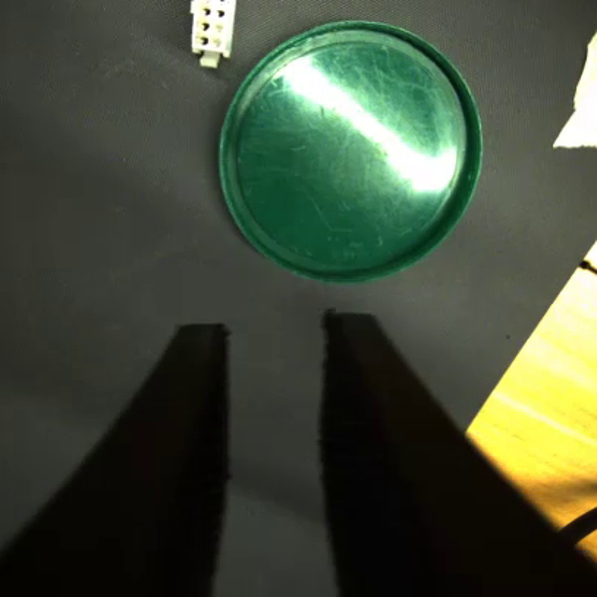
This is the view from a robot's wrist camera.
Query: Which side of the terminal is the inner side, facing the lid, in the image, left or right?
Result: right
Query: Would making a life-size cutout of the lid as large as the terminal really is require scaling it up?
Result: no
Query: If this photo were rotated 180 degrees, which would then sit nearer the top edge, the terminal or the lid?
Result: the lid
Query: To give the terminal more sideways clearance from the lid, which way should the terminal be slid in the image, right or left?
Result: left
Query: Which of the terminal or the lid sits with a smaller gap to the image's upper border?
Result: the terminal
